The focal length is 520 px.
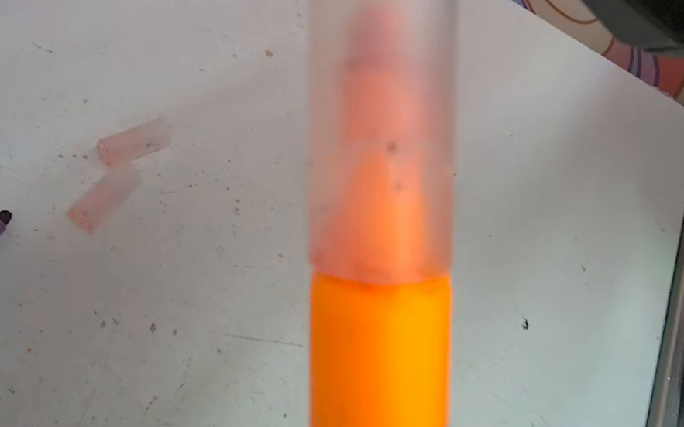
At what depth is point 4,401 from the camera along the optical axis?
21.3cm

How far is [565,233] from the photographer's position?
35.2cm

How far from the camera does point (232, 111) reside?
1.115ft

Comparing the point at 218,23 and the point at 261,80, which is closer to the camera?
the point at 261,80

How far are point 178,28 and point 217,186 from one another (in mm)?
143

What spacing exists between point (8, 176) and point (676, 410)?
37.3 cm

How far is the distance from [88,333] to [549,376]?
0.227m

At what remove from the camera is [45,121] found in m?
0.297

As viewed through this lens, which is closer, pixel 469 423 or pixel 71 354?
pixel 71 354

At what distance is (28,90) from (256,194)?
0.468 ft

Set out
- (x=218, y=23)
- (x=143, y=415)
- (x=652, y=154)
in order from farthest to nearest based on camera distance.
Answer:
1. (x=652, y=154)
2. (x=218, y=23)
3. (x=143, y=415)

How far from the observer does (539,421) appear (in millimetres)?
263

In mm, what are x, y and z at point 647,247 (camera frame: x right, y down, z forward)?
(222, 22, 366)

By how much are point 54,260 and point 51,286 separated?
1.3cm

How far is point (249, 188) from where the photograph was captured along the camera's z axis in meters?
0.305

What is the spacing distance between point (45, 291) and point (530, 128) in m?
0.351

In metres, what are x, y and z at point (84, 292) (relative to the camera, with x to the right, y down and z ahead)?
(-0.115, 0.032, 0.245)

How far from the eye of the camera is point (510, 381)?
0.273m

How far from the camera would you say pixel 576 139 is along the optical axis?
16.77 inches

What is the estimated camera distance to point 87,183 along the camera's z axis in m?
0.280

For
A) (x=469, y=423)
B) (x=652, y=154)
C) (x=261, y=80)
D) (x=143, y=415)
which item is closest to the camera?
(x=143, y=415)

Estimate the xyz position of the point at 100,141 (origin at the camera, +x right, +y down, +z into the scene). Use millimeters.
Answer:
(-134, -39, 298)

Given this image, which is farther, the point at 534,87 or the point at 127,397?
the point at 534,87
